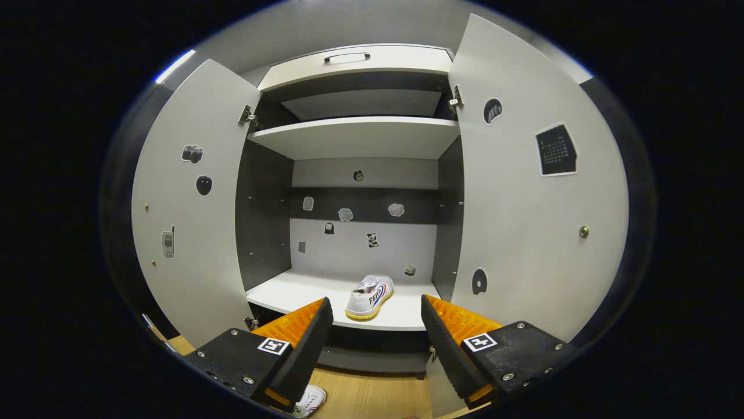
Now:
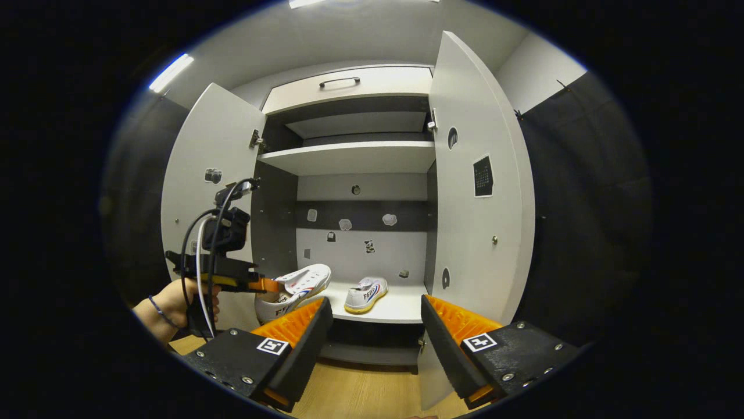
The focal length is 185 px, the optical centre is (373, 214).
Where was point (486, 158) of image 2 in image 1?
[559, 127]
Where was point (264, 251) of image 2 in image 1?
[253, 244]
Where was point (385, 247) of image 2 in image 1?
[390, 241]
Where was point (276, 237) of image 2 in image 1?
[267, 228]
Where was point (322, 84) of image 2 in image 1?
[327, 58]
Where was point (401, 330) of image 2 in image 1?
[408, 336]
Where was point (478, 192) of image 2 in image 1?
[547, 169]
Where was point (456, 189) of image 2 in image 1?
[501, 169]
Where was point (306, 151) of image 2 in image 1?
[304, 126]
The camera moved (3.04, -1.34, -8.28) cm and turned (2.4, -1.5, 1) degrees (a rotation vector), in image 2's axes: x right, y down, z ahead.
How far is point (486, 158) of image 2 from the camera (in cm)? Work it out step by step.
Match in image 1: (559, 127)
Lens distortion: too large to triangulate
Estimated depth ~ 15.2 cm
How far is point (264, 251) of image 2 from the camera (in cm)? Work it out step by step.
Match in image 1: (253, 244)
Lens distortion: too large to triangulate
Estimated depth ~ 51.6 cm
